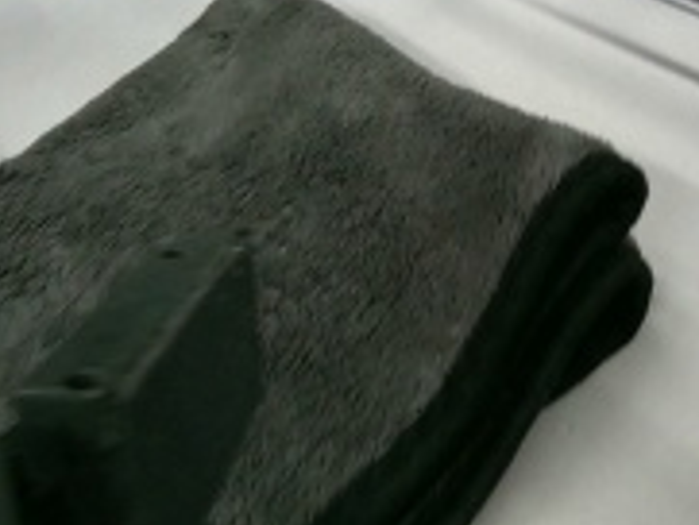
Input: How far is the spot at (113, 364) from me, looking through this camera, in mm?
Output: about 73mm
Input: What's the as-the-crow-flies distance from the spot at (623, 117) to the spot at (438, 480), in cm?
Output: about 10.4cm
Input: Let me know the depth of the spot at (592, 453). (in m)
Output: about 0.156m
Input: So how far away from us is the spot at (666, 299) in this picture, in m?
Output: about 0.169m
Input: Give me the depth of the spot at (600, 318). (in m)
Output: about 0.160m
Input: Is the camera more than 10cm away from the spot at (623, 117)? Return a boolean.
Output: true
